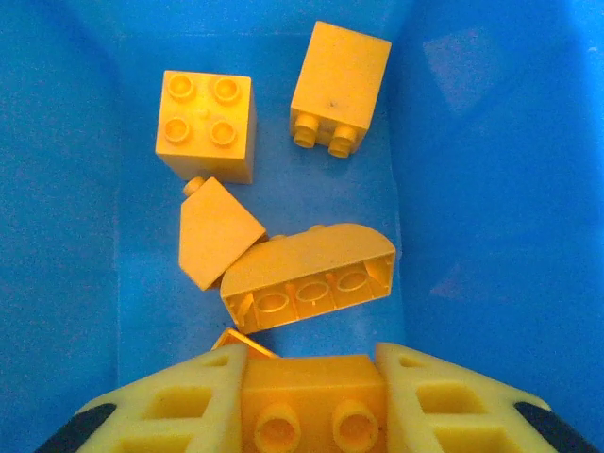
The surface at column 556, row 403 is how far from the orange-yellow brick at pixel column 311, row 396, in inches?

2.0 inches

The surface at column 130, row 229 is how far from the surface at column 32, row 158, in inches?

2.3 inches

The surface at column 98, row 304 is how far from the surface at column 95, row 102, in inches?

3.1 inches

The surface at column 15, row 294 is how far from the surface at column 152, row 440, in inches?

2.8 inches

